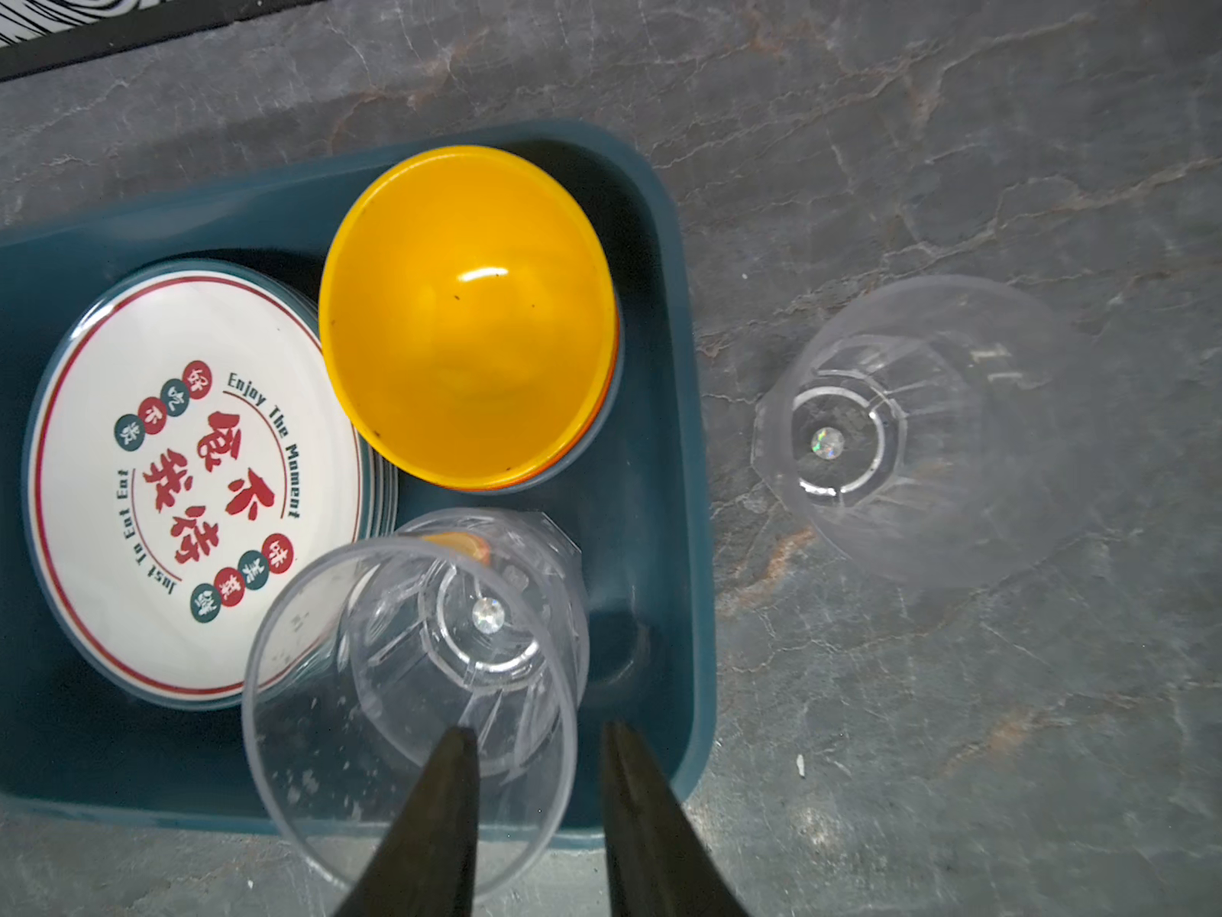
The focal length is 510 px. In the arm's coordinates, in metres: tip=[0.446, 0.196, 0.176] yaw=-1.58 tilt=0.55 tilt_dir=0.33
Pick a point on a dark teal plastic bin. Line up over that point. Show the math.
Dark teal plastic bin: at (76, 750)
Going straight down, the gripper lands at: (595, 582)
Gap right in the picture ≈ -0.256 m
Gap up in the picture ≈ -0.078 m
Picture right, in the arm's axes = (cos(yaw), sin(yaw)) = (cos(-1.58), sin(-1.58)) = (-0.009, -1.000)
Picture up, in the arm's axes = (-sin(yaw), cos(yaw)) = (1.000, -0.009)
Move = gap right × picture right + gap up × picture up = -0.256 × (-0.009, -1.000) + (-0.078) × (1.000, -0.009) = (-0.076, 0.257) m
New position = tip + move = (0.446, 0.196) + (-0.076, 0.257) = (0.370, 0.453) m
Length of the move = √((-0.076)² + 0.257²) = 0.268 m
Lined up before moving (within 0.02 m)? 0.268 ≥ 0.02, so no
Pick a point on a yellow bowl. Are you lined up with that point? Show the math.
Yellow bowl: at (469, 313)
Going straight down, the gripper lands at: (595, 582)
Gap right in the picture ≈ -0.047 m
Gap up in the picture ≈ 0.112 m
Picture right, in the arm's axes = (cos(yaw), sin(yaw)) = (cos(-1.58), sin(-1.58)) = (-0.009, -1.000)
Picture up, in the arm's axes = (-sin(yaw), cos(yaw)) = (1.000, -0.009)
Move = gap right × picture right + gap up × picture up = -0.047 × (-0.009, -1.000) + 0.112 × (1.000, -0.009) = (0.112, 0.046) m
New position = tip + move = (0.446, 0.196) + (0.112, 0.046) = (0.558, 0.242) m
Length of the move = √(0.112² + 0.046²) = 0.121 m
Lined up (within 0.02 m)? 0.121 ≥ 0.02, so no
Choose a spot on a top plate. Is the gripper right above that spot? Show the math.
Top plate: at (198, 472)
Going straight down, the gripper lands at: (595, 582)
Gap right in the picture ≈ -0.200 m
Gap up in the picture ≈ 0.051 m
Picture right, in the arm's axes = (cos(yaw), sin(yaw)) = (cos(-1.58), sin(-1.58)) = (-0.009, -1.000)
Picture up, in the arm's axes = (-sin(yaw), cos(yaw)) = (1.000, -0.009)
Move = gap right × picture right + gap up × picture up = -0.200 × (-0.009, -1.000) + 0.051 × (1.000, -0.009) = (0.053, 0.200) m
New position = tip + move = (0.446, 0.196) + (0.053, 0.200) = (0.499, 0.396) m
Length of the move = √(0.053² + 0.200²) = 0.207 m
Lined up (within 0.02 m)? 0.207 ≥ 0.02, so no
